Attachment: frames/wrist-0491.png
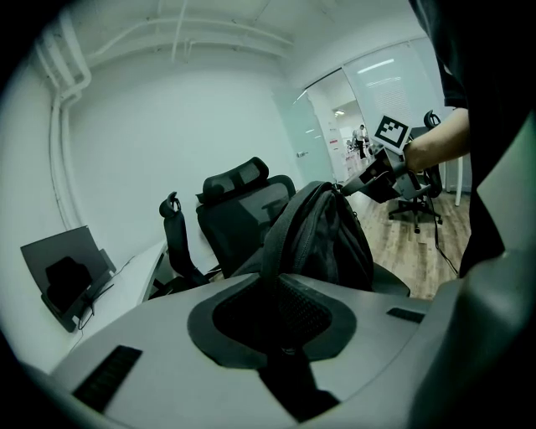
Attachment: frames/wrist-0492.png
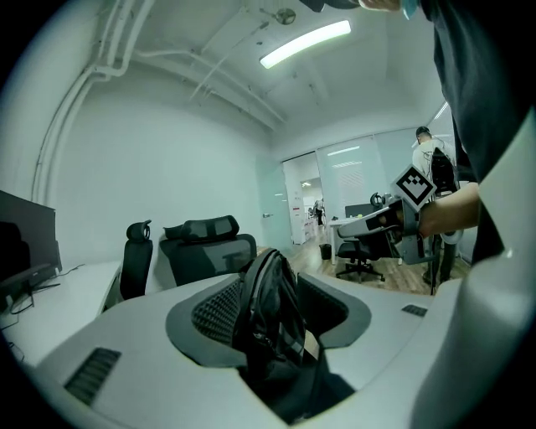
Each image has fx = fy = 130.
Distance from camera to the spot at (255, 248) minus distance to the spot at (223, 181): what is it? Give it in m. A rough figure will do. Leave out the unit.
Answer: -1.3
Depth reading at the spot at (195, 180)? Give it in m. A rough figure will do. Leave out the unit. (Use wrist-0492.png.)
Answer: 1.7
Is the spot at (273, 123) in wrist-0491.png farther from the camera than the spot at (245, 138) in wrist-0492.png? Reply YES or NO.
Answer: NO
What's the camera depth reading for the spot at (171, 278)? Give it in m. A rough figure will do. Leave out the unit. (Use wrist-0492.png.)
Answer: 1.3
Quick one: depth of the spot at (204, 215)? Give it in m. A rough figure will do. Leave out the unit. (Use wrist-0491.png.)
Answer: 0.6
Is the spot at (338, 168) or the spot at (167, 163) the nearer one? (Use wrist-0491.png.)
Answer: spot at (167, 163)
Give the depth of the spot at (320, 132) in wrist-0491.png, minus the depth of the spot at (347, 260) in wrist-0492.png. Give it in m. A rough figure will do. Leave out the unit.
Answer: 0.4
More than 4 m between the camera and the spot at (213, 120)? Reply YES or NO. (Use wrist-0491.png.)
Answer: NO
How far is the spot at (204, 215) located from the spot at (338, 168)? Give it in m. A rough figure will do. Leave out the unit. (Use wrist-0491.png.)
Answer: 3.6
